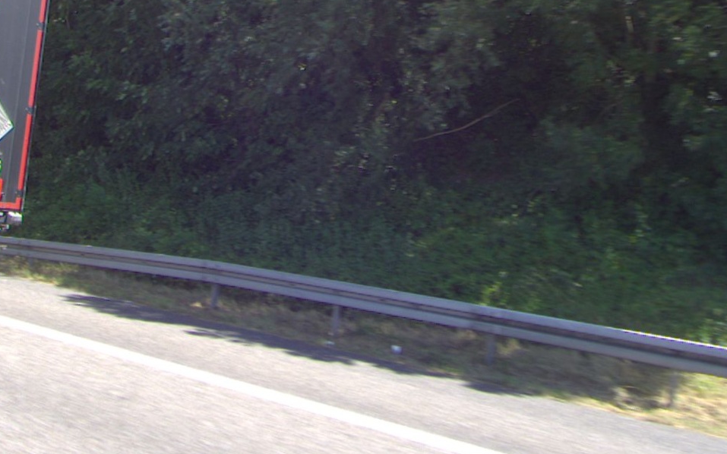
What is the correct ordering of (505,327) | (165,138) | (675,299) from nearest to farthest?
(505,327), (675,299), (165,138)

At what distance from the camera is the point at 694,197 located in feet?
40.4

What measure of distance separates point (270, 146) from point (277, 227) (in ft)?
16.3

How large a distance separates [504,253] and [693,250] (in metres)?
2.82

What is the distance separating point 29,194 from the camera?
5894 mm

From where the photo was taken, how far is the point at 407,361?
30.5 ft

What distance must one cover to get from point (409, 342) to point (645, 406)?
294 cm

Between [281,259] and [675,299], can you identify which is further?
[281,259]

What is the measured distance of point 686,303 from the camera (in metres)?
10.9

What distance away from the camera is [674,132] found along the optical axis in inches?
554

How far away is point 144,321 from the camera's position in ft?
30.1

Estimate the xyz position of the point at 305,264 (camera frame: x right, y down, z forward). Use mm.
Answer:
(-1030, 614, 12810)

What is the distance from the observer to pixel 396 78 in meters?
16.0

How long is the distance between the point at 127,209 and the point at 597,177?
9.49m

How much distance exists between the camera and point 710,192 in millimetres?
12885

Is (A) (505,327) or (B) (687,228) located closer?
(A) (505,327)

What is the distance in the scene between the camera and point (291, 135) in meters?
15.4

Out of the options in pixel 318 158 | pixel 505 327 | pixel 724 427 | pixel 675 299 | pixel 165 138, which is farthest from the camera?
pixel 165 138

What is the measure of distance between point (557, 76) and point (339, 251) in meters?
6.66

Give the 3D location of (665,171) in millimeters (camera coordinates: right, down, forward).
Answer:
(5077, -911, 13572)

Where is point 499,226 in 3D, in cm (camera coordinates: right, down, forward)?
(233, -1, 1358)

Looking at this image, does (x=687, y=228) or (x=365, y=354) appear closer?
(x=365, y=354)

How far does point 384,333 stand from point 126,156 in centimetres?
935
